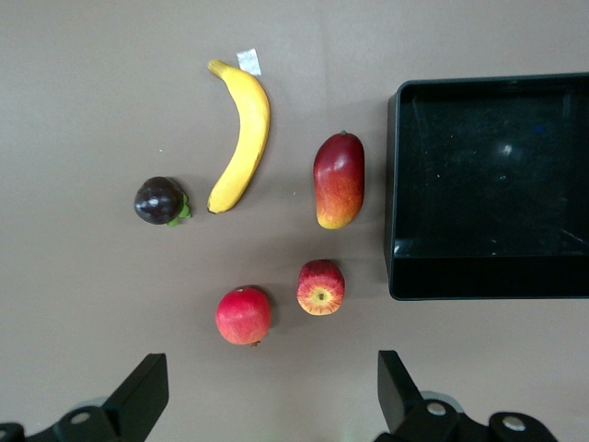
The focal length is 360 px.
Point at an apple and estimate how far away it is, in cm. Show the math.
Pixel: (319, 286)
Edges: (320, 260), (320, 315)
Span in the image = 315 − 260 = 55 px
True span ≈ 7.4 cm
Depth = focal length × true span ÷ span in the image = 360 × 7.4 ÷ 55 = 48.4 cm
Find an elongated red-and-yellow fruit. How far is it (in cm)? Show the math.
Pixel: (339, 180)
Edges: (337, 134), (340, 227)
Span in the image = √((340 − 337)² + (227 − 134)²) = 93 px
True span ≈ 11.5 cm
Depth = focal length × true span ÷ span in the image = 360 × 11.5 ÷ 93 = 44.5 cm
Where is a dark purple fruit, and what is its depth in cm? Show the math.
Pixel: (162, 201)
Edges: (147, 222), (169, 179)
Span in the image = √((169 − 147)² + (222 − 179)²) = 48 px
True span ≈ 6.1 cm
Depth = focal length × true span ÷ span in the image = 360 × 6.1 ÷ 48 = 45.8 cm
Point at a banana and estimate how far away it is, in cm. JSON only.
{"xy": [242, 133], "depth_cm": 43.0}
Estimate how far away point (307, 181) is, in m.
0.479
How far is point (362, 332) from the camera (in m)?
0.548
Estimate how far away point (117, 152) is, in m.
0.481
